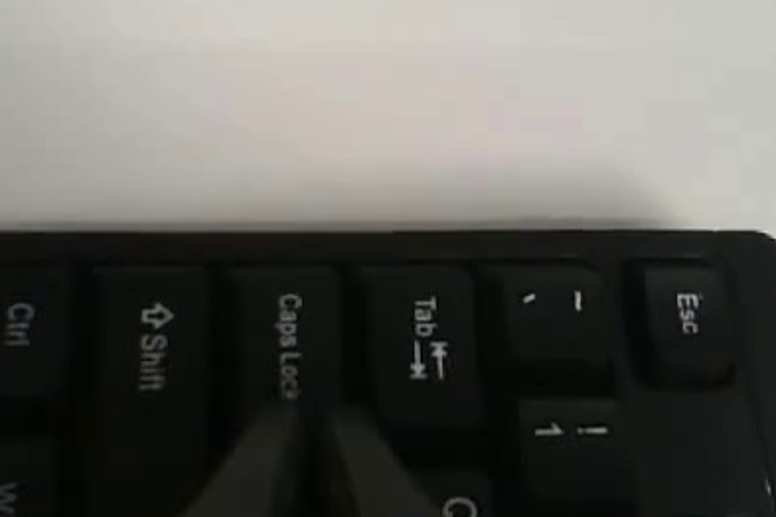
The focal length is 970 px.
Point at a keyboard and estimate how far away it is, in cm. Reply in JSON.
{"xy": [567, 427], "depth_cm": 13.2}
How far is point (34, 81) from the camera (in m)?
0.17
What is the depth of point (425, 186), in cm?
16.7
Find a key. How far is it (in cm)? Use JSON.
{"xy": [147, 429], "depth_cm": 12.9}
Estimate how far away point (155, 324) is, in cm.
13.5
